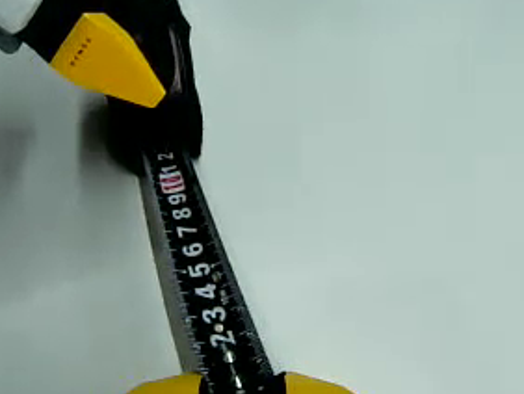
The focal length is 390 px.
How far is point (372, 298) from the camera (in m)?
0.148
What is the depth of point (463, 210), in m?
0.179
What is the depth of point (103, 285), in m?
0.153
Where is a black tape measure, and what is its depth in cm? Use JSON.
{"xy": [220, 339], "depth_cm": 11.7}
